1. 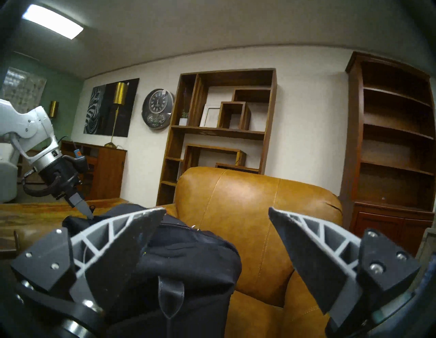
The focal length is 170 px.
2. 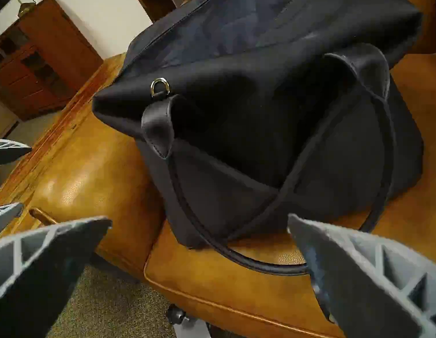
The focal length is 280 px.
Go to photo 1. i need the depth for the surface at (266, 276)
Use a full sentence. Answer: As far as I can tell, the surface at (266, 276) is 1.8 ft from the camera.
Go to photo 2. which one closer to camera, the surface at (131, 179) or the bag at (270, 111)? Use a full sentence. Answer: Weighing the surface at (131, 179) against the bag at (270, 111) for camera distance, the nearer is the bag at (270, 111).
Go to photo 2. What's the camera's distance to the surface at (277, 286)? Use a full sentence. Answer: The image puts the surface at (277, 286) at a depth of 1.3 ft.
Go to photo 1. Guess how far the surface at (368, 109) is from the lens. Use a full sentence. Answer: Measured from the camera, the surface at (368, 109) is 4.4 ft away.
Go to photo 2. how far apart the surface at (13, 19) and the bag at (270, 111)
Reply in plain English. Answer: Straight-line distance, the surface at (13, 19) to the bag at (270, 111): 11.1 ft.
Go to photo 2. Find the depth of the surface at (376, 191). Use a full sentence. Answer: In camera coordinates, the surface at (376, 191) has a depth of 1.1 ft.
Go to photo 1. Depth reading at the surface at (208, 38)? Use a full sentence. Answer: Looking through the camera, the surface at (208, 38) is about 6.3 ft away.
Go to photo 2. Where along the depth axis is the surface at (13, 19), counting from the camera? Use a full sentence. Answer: In camera coordinates, the surface at (13, 19) has a depth of 7.9 ft.
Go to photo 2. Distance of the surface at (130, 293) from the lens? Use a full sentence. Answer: The image puts the surface at (130, 293) at a depth of 3.5 ft.
